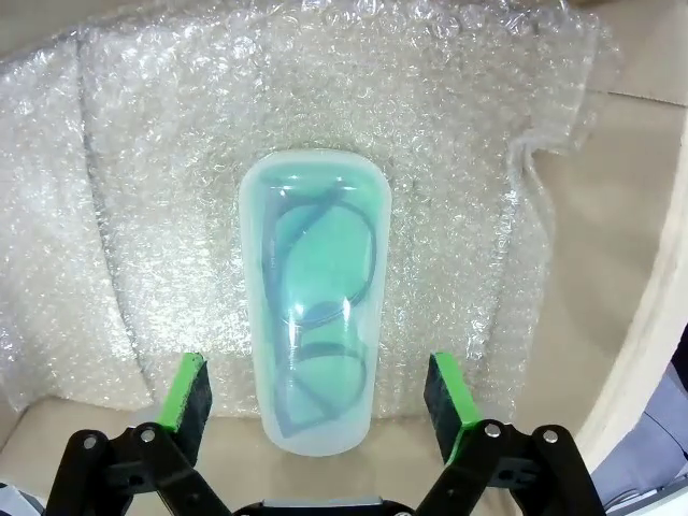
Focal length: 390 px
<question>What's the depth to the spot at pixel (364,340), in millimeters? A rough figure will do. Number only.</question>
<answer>184</answer>
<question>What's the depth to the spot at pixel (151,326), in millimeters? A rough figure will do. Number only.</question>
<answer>207</answer>
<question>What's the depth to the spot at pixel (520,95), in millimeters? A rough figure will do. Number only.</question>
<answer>136</answer>
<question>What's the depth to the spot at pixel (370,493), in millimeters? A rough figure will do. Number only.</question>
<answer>193</answer>
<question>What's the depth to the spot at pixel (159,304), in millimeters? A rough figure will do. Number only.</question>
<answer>201</answer>
